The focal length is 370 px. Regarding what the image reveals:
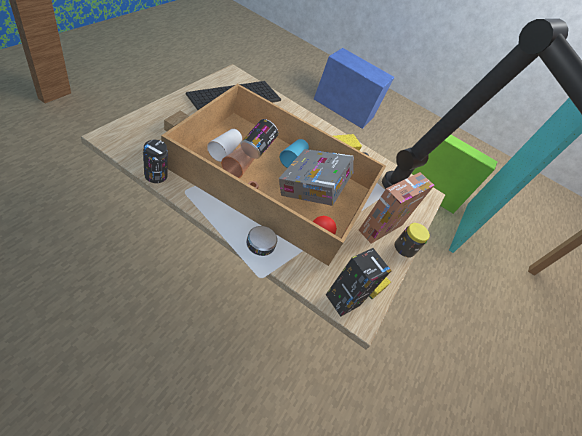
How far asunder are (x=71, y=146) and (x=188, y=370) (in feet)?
4.690

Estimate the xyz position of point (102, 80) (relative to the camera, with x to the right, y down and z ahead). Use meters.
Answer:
(-1.268, -0.929, 2.517)

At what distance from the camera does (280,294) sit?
1.860 metres

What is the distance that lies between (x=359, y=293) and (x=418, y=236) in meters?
0.339

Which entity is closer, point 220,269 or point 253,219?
point 253,219

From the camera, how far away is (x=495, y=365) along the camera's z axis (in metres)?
1.927

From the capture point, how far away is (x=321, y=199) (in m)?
1.113

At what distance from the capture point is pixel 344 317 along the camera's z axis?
0.998 meters

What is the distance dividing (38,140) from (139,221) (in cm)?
77.6

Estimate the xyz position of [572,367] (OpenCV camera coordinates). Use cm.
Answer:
(154.7, 82.1, 205.0)

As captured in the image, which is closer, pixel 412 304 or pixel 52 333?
pixel 52 333

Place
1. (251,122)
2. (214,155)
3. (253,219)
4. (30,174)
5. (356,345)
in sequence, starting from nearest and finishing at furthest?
(253,219) → (214,155) → (251,122) → (356,345) → (30,174)

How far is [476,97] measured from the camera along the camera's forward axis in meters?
1.024

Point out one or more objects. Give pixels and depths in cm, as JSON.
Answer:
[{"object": "box", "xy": [395, 206], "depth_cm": 105.4}, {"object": "jar", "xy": [412, 240], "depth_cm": 112.9}]

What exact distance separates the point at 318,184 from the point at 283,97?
0.636 metres

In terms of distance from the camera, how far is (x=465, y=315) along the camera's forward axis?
2.079 metres

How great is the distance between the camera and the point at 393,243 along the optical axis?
1.211 m

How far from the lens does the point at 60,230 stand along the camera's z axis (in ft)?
5.801
